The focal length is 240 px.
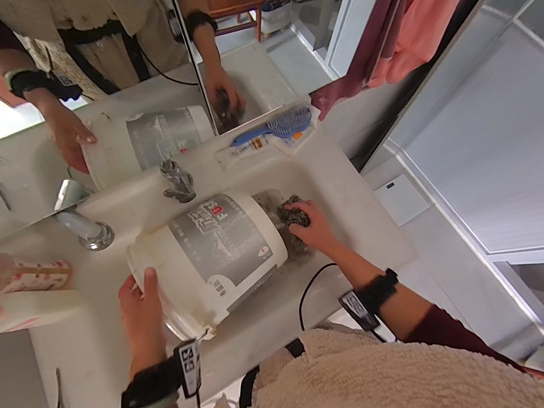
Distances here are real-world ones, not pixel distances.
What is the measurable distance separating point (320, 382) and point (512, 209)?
1.605 meters

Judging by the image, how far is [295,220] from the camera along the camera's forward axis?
0.502 m

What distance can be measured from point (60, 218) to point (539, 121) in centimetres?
156.4

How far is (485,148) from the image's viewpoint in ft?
4.016

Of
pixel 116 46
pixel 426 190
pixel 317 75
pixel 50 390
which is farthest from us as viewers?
pixel 317 75

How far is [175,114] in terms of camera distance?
0.555m

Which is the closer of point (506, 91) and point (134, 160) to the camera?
point (134, 160)

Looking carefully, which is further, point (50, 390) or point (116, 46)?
point (116, 46)

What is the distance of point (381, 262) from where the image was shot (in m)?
0.558

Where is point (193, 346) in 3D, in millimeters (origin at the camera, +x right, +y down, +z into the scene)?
(-117, 213, 353)

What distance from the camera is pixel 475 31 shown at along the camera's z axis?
0.982m

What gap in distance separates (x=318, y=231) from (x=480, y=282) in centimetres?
156.5

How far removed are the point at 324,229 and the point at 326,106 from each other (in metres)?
0.403

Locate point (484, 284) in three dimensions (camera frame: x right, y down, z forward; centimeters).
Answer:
(128.4, 48.7, 142.4)

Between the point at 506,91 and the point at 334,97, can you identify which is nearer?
the point at 334,97

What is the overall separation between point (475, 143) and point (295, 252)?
4.138ft

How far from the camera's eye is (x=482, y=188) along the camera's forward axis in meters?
1.349

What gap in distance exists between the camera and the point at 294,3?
221.3 cm

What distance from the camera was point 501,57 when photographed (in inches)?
37.38

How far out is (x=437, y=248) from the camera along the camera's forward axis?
1505 millimetres

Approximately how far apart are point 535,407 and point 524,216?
1562 millimetres

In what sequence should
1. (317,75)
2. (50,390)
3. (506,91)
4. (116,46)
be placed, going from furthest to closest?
(317,75), (506,91), (116,46), (50,390)

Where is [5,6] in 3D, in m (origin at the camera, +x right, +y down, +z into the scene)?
(-0.473, -0.349, 0.419)
